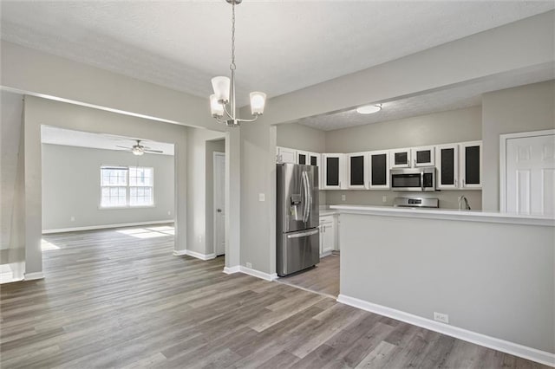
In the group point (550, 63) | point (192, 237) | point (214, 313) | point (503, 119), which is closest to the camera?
point (550, 63)

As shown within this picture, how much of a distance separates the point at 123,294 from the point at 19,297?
1.28m

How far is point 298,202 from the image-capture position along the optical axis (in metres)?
4.61

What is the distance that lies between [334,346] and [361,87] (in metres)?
2.77

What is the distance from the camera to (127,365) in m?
2.20

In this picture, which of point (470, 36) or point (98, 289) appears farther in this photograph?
point (98, 289)

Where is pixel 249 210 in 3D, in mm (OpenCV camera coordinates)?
(-475, 446, 4664)

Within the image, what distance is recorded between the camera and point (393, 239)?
3.06 metres

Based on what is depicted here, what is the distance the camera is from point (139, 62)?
125 inches

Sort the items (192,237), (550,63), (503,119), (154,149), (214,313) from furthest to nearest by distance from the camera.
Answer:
(154,149), (192,237), (503,119), (214,313), (550,63)

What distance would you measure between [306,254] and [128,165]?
329 inches

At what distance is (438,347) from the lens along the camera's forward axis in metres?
2.44

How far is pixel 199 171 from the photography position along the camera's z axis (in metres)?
5.82

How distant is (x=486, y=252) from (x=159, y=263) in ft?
16.5

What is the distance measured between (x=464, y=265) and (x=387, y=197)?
3377 mm

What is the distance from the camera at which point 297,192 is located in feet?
15.1

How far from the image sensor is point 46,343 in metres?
2.52

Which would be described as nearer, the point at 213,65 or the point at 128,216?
the point at 213,65

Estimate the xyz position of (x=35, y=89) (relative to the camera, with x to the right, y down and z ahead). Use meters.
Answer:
(-2.49, -0.97, 2.84)

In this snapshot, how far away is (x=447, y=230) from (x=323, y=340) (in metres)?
1.59

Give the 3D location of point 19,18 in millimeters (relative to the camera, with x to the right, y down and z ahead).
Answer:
(-2230, -1436, 2391)

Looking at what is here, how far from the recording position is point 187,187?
6074 mm

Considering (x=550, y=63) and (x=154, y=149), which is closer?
(x=550, y=63)
